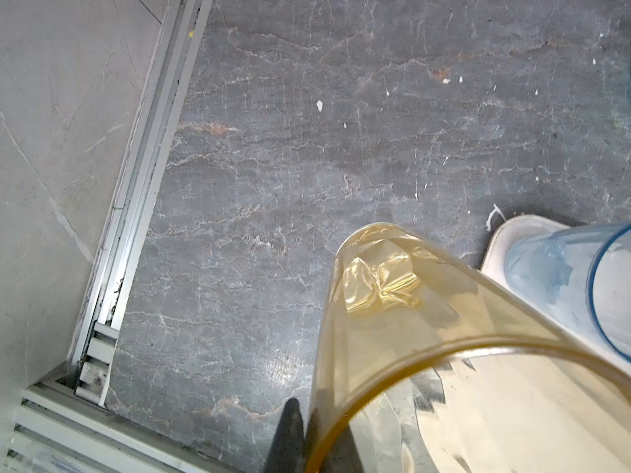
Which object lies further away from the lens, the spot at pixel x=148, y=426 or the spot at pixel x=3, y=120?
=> The more distant is the spot at pixel x=148, y=426.
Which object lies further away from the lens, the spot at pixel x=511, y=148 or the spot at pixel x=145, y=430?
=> The more distant is the spot at pixel x=145, y=430.
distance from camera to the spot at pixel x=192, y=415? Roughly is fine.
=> The spot at pixel x=192, y=415 sits about 373 mm away.
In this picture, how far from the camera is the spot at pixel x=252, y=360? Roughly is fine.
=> 364 mm.
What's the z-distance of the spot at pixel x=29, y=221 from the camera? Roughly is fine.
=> The depth is 334 mm.
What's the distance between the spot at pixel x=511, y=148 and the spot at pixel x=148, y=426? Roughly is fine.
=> Estimated: 478 mm.
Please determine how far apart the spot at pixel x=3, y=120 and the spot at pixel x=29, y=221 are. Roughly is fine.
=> About 97 mm, straight-line.
